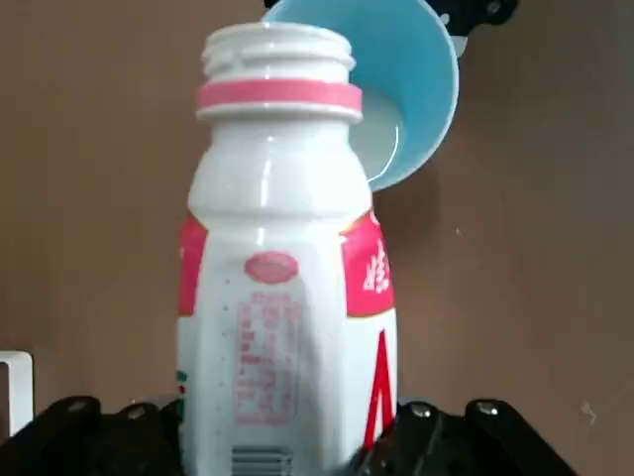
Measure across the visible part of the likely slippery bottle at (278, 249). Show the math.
Real span ≈ 4.9 cm
Edge pixels: (181, 249), (384, 249)
Span in pixels = 384 - 181 = 203 px
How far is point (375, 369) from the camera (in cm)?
9.2
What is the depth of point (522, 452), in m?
0.086
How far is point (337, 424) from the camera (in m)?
0.086
